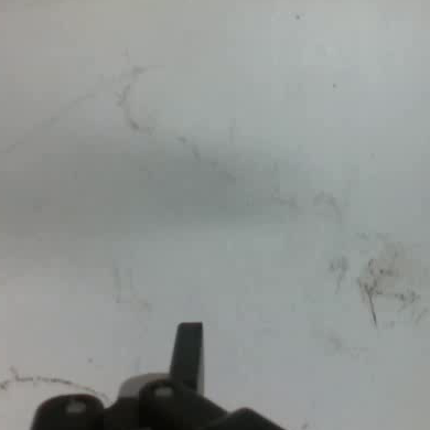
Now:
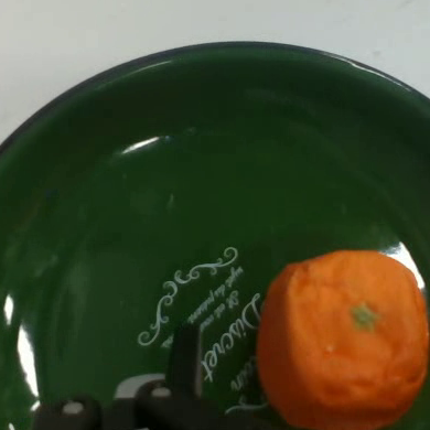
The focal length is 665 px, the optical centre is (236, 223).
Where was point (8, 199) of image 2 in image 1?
out of view
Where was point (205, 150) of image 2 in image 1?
out of view
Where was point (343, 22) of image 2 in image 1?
out of view
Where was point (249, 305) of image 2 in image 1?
out of view
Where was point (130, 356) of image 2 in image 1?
out of view
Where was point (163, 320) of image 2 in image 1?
out of view
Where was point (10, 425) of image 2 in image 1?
out of view
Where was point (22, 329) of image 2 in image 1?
out of view
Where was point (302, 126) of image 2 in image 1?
out of view
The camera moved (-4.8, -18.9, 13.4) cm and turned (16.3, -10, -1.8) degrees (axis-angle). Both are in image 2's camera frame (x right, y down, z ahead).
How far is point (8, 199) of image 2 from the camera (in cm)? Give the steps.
In image 1: out of view, so can't triangulate
Depth ≈ 25.1 cm
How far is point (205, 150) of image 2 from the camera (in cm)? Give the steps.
In image 1: out of view, so can't triangulate
Depth ≈ 28.0 cm
